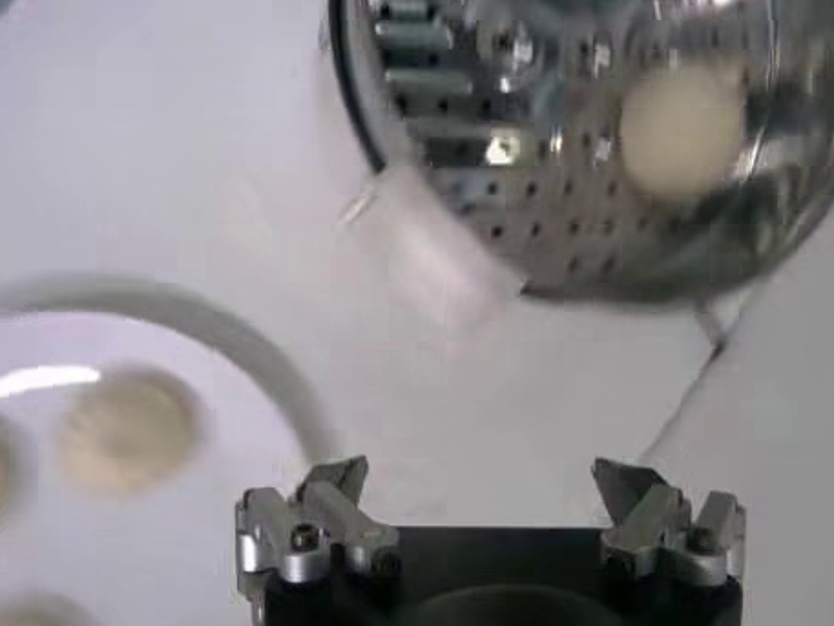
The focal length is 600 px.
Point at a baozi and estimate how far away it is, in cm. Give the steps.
Pixel: (679, 123)
Opposite edges: (681, 62), (681, 201)
Apparent size = 201 − 62 = 139 px
True size ≈ 7.7 cm
Depth = focal length × true size ÷ apparent size = 600 × 7.7 ÷ 139 = 33.2 cm
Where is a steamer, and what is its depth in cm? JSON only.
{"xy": [594, 194], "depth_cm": 35.5}
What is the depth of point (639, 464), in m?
0.552
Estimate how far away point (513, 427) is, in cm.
51.6
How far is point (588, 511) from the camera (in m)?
0.542
